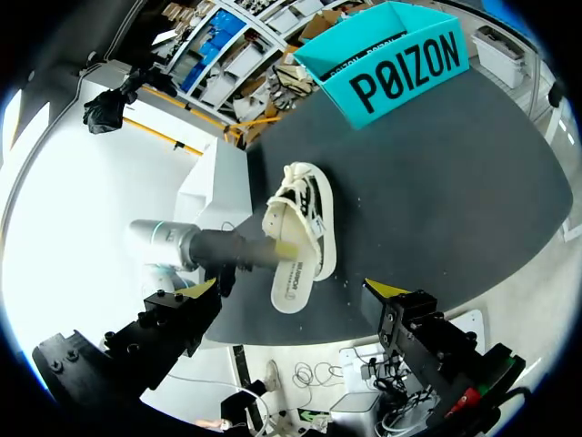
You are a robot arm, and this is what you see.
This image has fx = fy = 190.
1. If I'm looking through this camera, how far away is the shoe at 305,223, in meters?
Around 0.314m.
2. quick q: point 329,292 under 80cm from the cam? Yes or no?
Yes.
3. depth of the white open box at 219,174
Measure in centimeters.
Around 53.5cm.
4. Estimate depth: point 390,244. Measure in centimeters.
Around 29.6cm.
